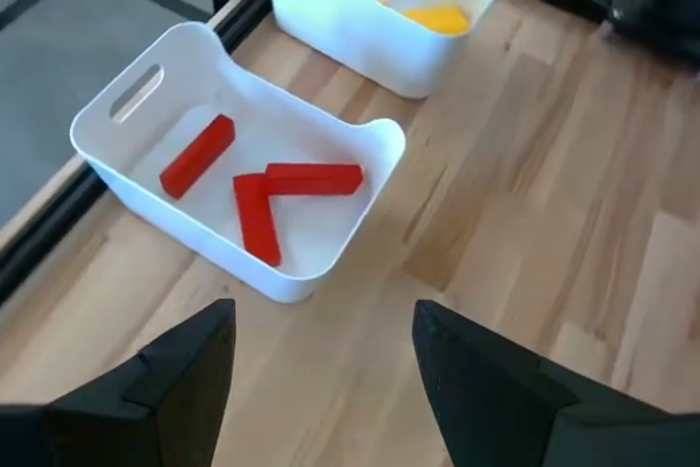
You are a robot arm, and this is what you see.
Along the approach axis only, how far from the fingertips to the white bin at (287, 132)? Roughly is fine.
28 centimetres
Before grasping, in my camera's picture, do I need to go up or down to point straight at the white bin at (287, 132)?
up
